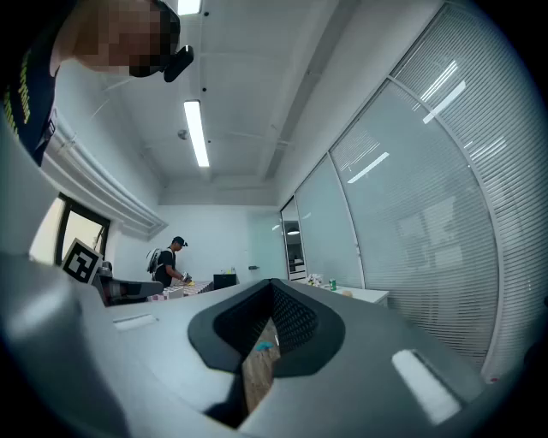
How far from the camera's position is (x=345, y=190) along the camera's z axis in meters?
1.31

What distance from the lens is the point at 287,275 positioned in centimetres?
283.4

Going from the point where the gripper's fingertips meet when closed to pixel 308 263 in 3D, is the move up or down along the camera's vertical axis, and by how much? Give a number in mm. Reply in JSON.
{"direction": "down", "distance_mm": 735}

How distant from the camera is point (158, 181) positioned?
2639 mm

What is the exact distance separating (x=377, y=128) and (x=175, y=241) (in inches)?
122.67

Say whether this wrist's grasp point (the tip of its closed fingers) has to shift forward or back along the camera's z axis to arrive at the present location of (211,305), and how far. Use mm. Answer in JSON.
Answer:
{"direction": "back", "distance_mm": 45}

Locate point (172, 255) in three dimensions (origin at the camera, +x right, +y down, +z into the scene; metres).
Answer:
(-1.698, 0.682, 1.812)

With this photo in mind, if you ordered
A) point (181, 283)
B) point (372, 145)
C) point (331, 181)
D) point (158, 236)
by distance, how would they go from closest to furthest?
1. point (372, 145)
2. point (331, 181)
3. point (181, 283)
4. point (158, 236)

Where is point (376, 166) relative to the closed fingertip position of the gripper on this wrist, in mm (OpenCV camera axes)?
(926, -488, 822)

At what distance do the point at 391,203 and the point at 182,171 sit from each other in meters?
3.93

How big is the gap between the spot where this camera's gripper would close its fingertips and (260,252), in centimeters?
289.0

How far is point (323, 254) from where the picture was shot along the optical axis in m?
1.67

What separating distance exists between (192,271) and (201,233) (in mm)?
844

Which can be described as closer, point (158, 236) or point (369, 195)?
point (369, 195)

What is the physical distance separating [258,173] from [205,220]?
187.3 centimetres

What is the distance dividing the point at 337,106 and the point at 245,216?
9.037ft

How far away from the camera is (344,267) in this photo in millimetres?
1288

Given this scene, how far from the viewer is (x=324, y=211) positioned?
66.21 inches

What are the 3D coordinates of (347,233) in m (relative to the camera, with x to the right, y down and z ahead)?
(0.810, 0.197, 1.289)

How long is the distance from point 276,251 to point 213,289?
1.59 meters

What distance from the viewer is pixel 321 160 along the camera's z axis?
168.2 centimetres

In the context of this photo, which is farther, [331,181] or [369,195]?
[331,181]

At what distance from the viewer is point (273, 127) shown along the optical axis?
2.14 metres

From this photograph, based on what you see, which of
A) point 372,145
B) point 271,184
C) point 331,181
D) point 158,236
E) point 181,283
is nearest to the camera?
point 372,145

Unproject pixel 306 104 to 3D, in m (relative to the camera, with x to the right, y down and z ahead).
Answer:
(0.607, -2.025, 1.900)

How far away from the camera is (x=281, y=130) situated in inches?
86.73

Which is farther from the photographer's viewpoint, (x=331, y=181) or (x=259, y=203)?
(x=259, y=203)
